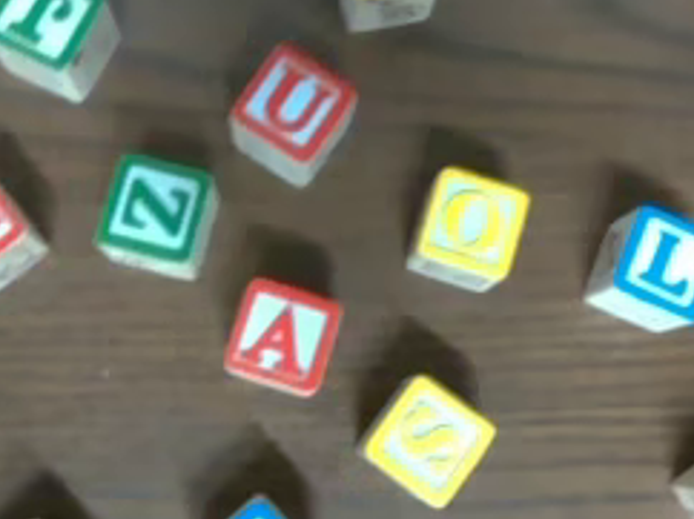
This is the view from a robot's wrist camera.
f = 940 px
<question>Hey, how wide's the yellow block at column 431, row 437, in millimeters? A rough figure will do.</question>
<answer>31 mm</answer>
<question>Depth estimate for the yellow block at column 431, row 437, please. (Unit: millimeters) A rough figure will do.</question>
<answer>282 mm</answer>
